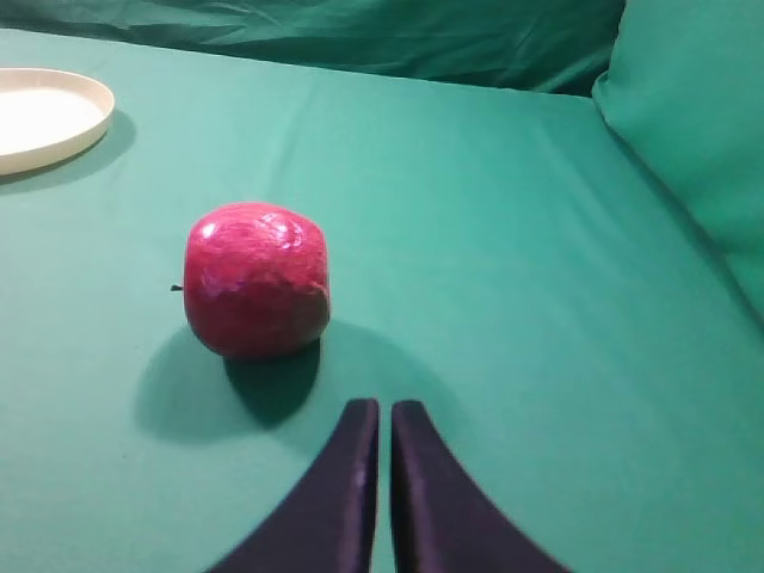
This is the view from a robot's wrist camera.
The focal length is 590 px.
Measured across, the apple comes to 66 millimetres.
